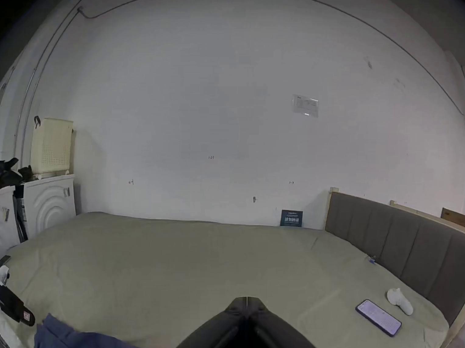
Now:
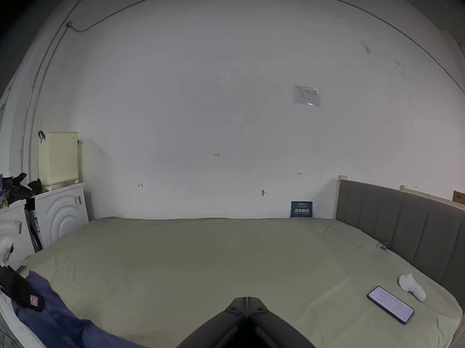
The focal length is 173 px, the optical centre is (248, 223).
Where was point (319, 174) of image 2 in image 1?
[311, 184]
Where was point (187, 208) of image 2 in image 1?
[177, 209]
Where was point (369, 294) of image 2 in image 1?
[358, 307]
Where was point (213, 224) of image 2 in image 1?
[202, 228]
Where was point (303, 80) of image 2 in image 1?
[304, 90]
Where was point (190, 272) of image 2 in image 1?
[178, 276]
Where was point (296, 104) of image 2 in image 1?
[295, 114]
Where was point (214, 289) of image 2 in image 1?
[203, 296]
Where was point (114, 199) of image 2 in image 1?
[103, 194]
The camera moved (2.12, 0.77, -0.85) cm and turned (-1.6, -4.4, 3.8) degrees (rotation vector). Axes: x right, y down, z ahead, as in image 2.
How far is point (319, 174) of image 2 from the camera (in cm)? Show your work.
In image 1: (311, 184)
Lens distortion: too large to triangulate
Estimated depth ≈ 123.4 cm
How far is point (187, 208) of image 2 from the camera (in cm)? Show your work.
In image 1: (177, 209)
Lens distortion: small
With the camera's turn undone = (177, 209) rotated by (1.6, 4.4, -3.8) degrees = (191, 209)
Shift in x = 191 − 187 = 4 px, too small to triangulate
Estimated depth ≈ 127.2 cm
